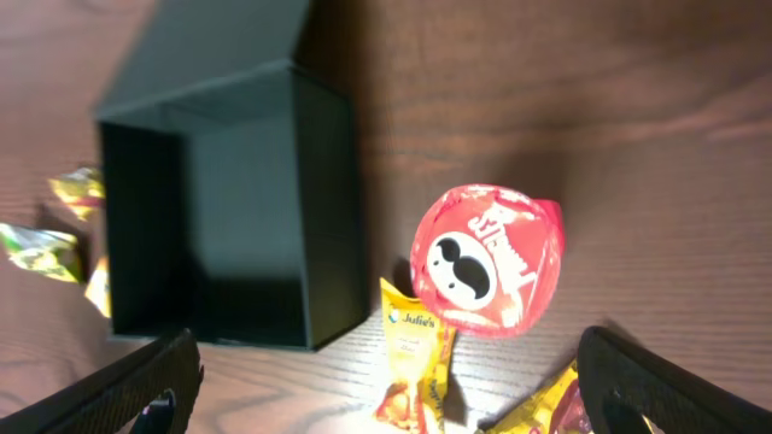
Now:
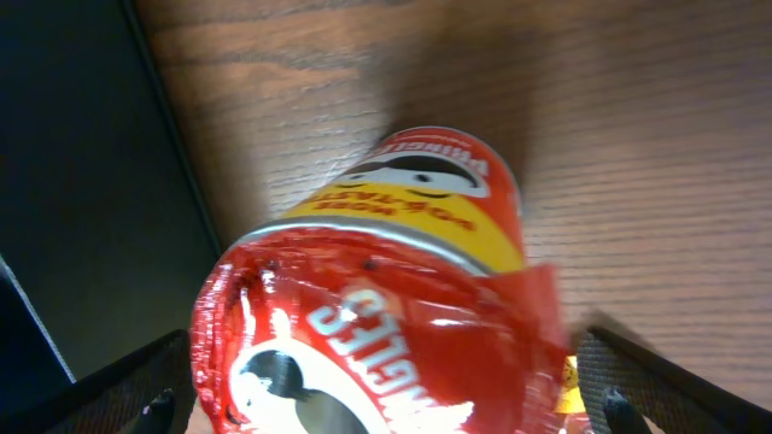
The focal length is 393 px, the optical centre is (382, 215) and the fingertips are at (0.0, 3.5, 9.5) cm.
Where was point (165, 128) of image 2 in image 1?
[356, 186]
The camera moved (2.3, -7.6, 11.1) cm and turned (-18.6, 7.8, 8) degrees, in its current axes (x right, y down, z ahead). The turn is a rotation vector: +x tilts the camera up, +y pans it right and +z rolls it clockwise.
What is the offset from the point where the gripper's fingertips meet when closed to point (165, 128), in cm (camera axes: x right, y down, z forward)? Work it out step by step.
In image 1: (356, 186)
Lens distortion: small
With the camera's turn undone = (356, 186) rotated by (18.6, -7.8, -8) degrees = (283, 56)
Shift in x = 283 - 165 = 118 px
Pixels from centre = 283 - 382 = -99 px
Depth = (focal length * move right - pixels from centre * move ahead) / shift = (393 * 2.3 - (-99) * 11.1) / 118 = (903.9 - (-1098.9)) / 118 = 2002.8 / 118 = 17.0 cm
Right of the camera = (x - centre x) * depth / focal length = (165 - 382) * 17.0 / 393 = -9.4 cm
Down from the camera = (y - centre y) * depth / focal length = (128 - 215) * 17.0 / 393 = -3.8 cm
Offset = (right, down, depth) - fingertips = (-9.4, -3.8, 17.0) - (0.0, 3.5, 9.5) = (-9.4, -7.3, 7.5) cm
Between the fingers? no
